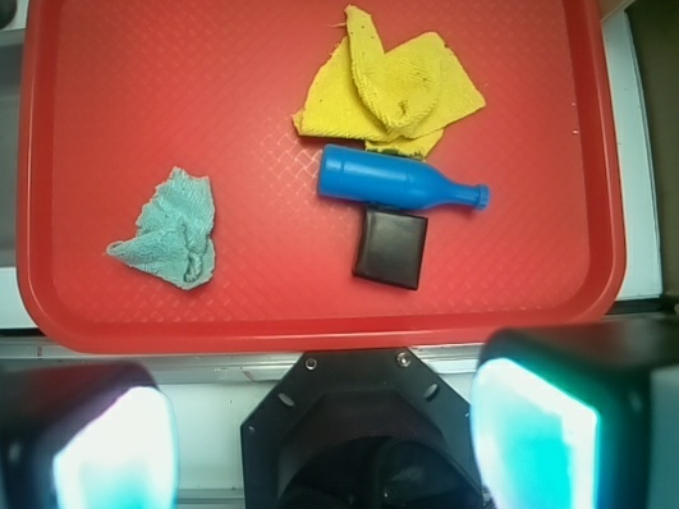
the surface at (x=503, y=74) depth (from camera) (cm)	29.8
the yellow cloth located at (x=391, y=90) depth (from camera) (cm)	27.0
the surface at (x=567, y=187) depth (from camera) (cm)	29.8
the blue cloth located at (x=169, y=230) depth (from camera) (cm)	25.1
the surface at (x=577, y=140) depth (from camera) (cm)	30.0
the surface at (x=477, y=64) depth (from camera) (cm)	29.7
